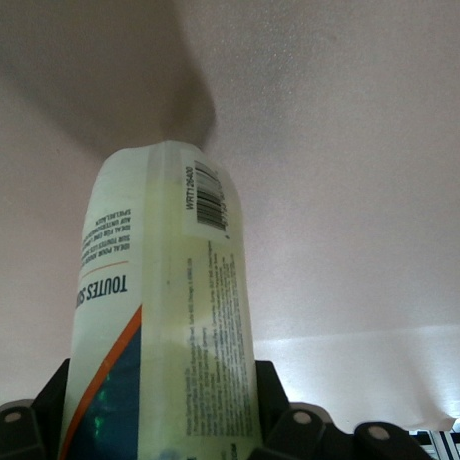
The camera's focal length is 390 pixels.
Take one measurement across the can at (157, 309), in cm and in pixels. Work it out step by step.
Actual span ~ 6.0 cm
Opposite edges: (75, 309), (248, 309)
Span in pixels = 248 - 75 = 173 px
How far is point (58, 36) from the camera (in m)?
0.158
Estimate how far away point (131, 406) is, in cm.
10.4
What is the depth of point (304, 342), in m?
0.462
